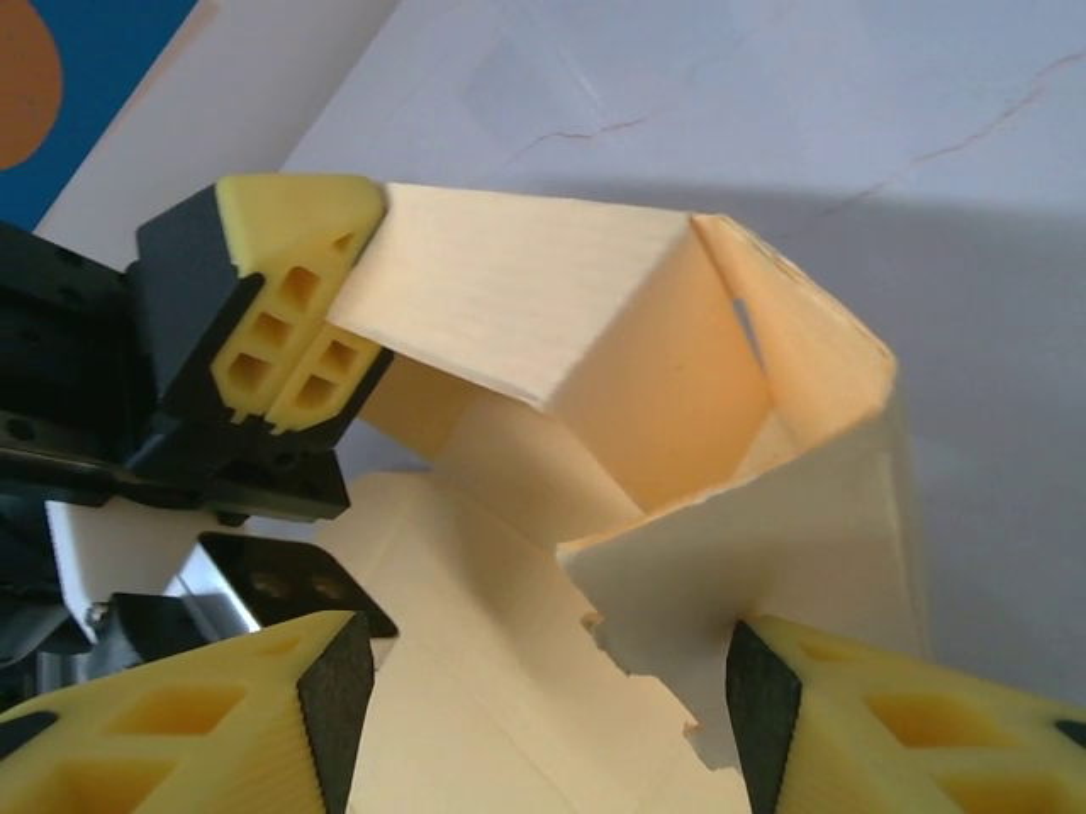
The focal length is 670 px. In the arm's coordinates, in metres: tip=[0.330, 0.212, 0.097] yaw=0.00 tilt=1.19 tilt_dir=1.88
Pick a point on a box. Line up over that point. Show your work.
Box: pixel (764, 562)
Going straight down, the gripper lands at: (774, 733)
Gap right in the picture ≈ 0.031 m
Gap up in the picture ≈ 0.007 m
Picture right, in the arm's axes = (cos(yaw), sin(yaw)) = (cos(0.00), sin(0.00)) = (1.000, 0.000)
Picture up, in the arm's axes = (-sin(yaw), cos(yaw)) = (0.000, 1.000)
Move = gap right × picture right + gap up × picture up = 0.031 × (1.000, 0.000) + 0.007 × (0.000, 1.000) = (0.031, 0.007) m
Target = tip + move = (0.330, 0.212) + (0.031, 0.007) = (0.361, 0.219) m
Length of the move = √(0.031² + 0.007²) = 0.032 m
Lined up before moving (within 0.02 m)? 0.032 ≥ 0.02, so no
